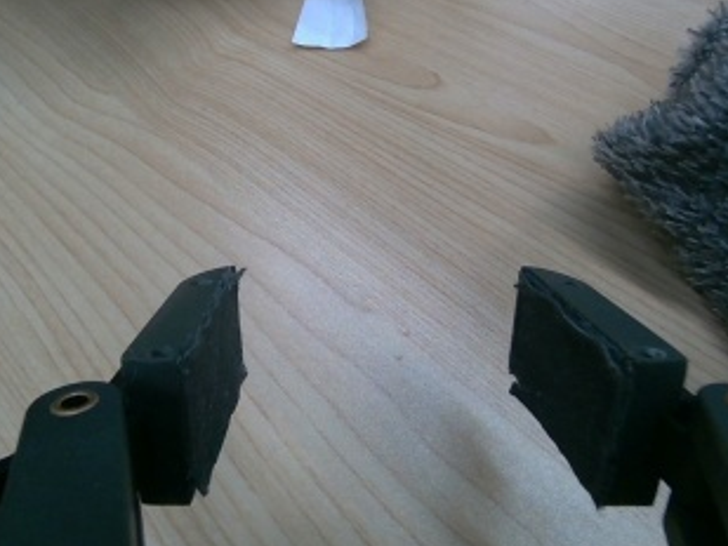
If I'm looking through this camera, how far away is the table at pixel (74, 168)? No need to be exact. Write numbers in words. twenty centimetres
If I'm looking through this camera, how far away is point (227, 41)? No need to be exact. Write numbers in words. twenty-three centimetres
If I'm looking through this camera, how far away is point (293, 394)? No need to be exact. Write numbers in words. fifteen centimetres
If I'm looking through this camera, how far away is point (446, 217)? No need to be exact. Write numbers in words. seventeen centimetres
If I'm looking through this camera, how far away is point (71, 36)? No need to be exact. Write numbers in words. twenty-four centimetres
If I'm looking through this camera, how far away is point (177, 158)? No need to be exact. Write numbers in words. nineteen centimetres
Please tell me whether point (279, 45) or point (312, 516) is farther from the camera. point (279, 45)
